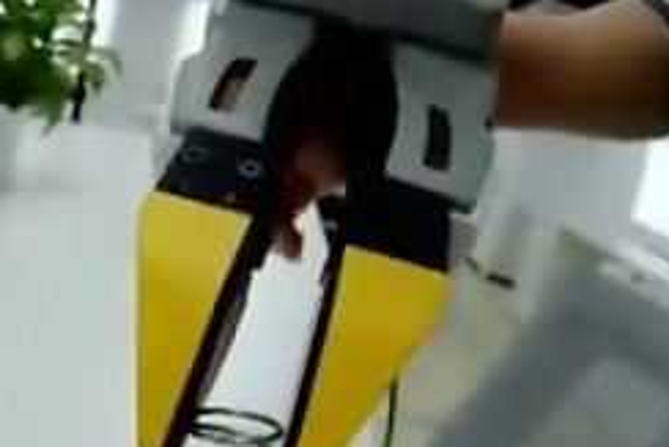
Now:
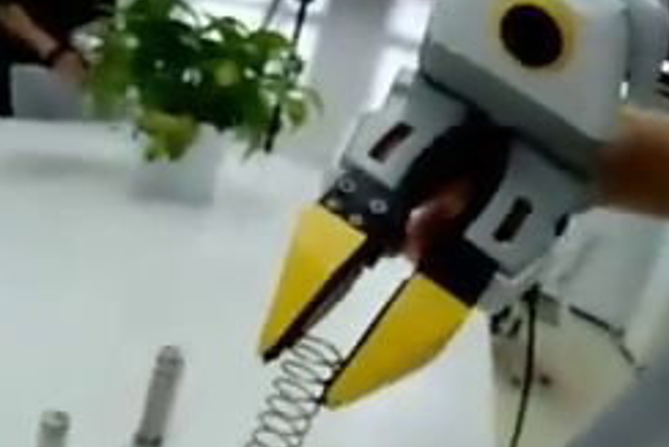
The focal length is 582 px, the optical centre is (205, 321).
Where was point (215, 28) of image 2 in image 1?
out of view
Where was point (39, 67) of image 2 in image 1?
out of view
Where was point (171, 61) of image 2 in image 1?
out of view
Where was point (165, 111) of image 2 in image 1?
out of view
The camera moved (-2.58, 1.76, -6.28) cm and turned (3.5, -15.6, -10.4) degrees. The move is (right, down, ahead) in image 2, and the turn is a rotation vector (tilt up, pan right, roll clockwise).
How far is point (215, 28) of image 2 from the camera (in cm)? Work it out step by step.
In image 1: out of view, so can't triangulate
Estimated depth ~ 82.5 cm
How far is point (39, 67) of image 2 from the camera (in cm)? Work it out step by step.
In image 1: out of view, so can't triangulate
Estimated depth ~ 135.7 cm
